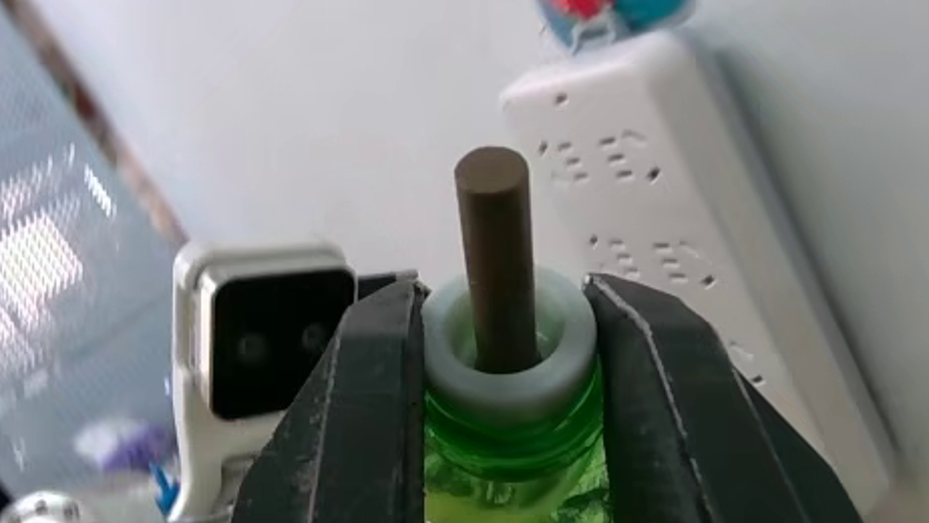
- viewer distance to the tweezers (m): No tweezers in this image
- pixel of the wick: (x=495, y=256)
